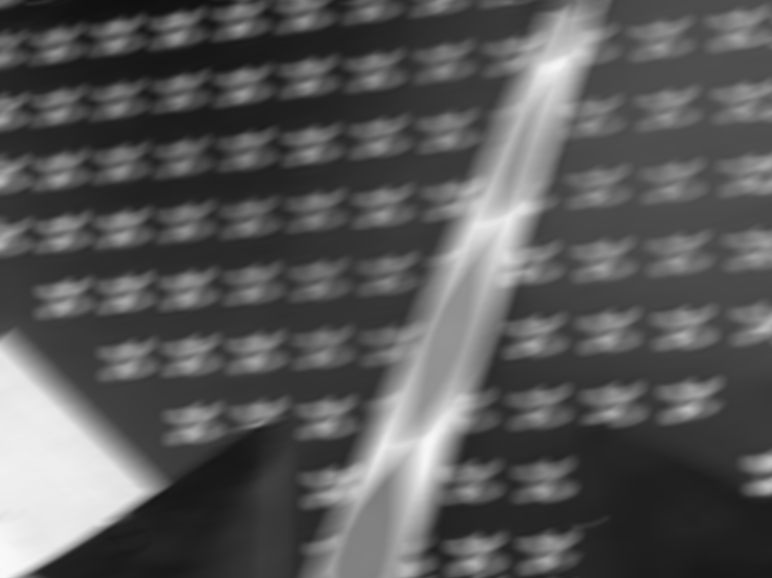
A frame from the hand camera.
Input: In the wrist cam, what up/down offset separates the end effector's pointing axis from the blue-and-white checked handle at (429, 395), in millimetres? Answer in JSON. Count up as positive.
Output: {"up_mm": 3}
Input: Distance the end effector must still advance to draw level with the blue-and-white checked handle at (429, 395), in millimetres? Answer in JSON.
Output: {"value_mm": 13}
